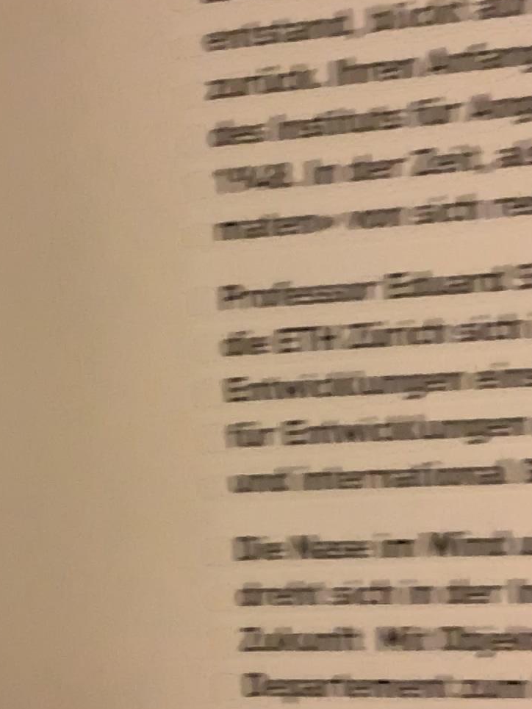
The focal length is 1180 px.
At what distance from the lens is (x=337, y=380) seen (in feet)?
2.74

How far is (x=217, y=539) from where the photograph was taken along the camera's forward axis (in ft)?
2.76

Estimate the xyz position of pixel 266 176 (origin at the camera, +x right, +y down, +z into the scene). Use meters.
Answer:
(0.00, -0.12, 0.82)

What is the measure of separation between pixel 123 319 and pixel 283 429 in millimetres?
138

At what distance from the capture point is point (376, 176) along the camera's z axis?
0.82 meters

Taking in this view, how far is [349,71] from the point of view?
816mm

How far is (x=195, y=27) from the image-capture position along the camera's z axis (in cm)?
82

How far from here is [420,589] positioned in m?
0.83

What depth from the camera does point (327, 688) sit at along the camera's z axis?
834mm

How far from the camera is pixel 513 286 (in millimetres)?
824

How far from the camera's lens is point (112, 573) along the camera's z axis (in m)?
0.85

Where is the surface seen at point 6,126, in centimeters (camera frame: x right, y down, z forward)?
(-19, -16, 84)

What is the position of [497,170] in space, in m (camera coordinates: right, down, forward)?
(0.15, -0.12, 0.81)
